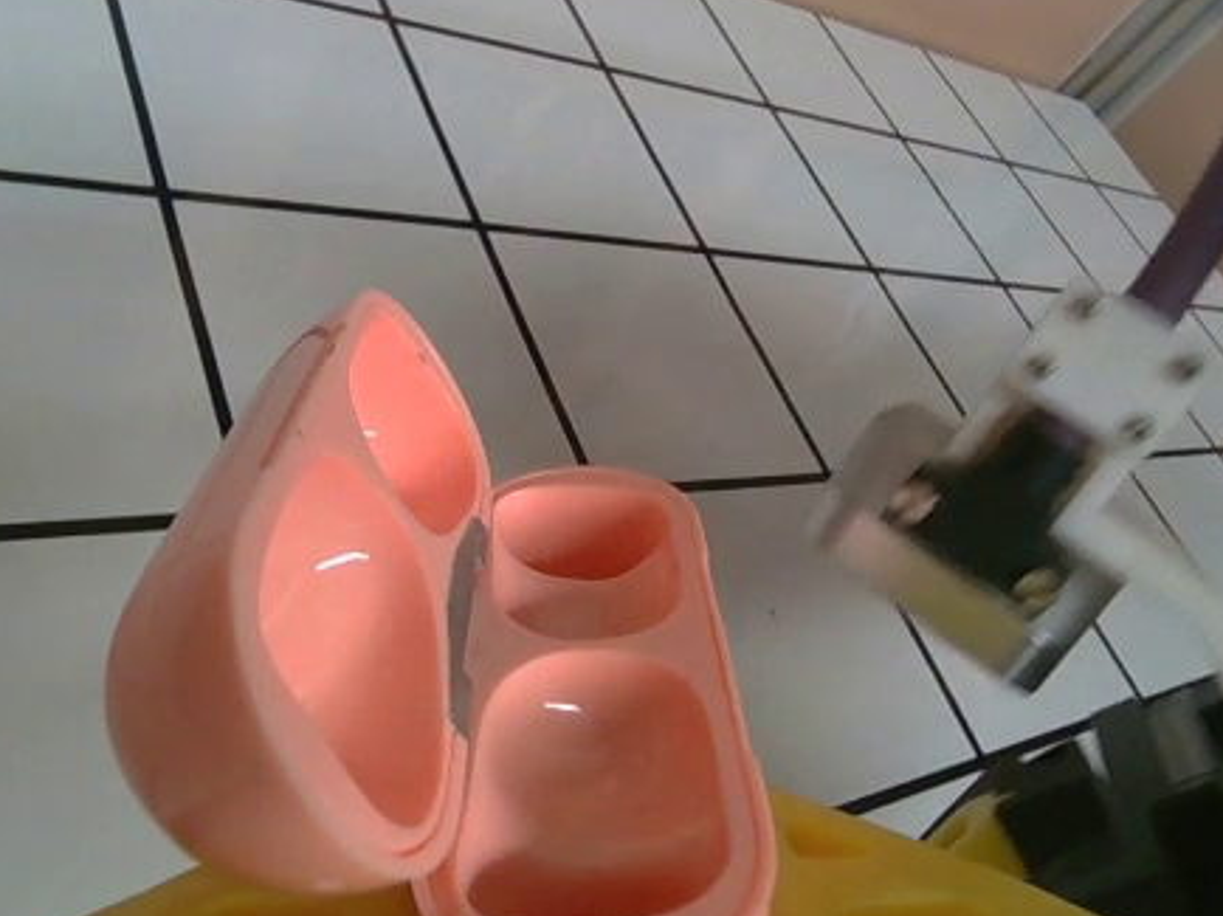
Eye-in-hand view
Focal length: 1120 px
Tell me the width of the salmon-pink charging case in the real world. Around 4.2 cm.
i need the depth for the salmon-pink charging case Around 7.2 cm.
